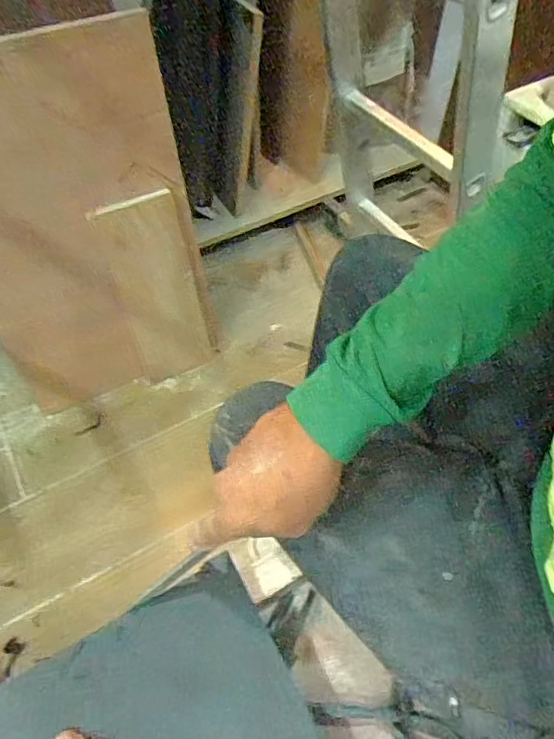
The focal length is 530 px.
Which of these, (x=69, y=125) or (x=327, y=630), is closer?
(x=327, y=630)

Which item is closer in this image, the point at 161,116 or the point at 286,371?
the point at 161,116

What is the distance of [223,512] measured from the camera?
1.268ft

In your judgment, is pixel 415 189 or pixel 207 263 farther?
pixel 415 189

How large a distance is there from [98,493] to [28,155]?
0.609m

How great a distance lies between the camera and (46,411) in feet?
3.644

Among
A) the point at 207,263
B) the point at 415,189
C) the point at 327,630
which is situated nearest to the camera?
the point at 327,630

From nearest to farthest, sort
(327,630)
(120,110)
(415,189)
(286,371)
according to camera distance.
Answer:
1. (327,630)
2. (120,110)
3. (286,371)
4. (415,189)

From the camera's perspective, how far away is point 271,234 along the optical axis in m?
1.424

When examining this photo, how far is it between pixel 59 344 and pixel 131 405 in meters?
0.192

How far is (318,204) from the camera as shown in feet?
4.661

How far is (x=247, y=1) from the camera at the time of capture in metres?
1.061

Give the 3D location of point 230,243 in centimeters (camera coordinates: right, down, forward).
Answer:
(-12.0, -32.7, 136.7)

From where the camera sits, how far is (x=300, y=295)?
1327 millimetres

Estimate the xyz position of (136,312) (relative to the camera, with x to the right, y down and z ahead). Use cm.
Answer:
(-28.0, -11.4, 104.6)

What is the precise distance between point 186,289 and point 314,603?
714 mm

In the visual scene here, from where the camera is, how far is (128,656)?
45.9cm

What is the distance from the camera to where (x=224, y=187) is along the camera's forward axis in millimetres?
1294

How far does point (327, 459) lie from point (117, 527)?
739 millimetres

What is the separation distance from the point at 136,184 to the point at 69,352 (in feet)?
1.163

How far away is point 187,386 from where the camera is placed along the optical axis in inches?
45.14

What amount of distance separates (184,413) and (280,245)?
0.591 m

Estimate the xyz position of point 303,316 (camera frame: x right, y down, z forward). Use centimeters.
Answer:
(6.5, -13.2, 129.2)
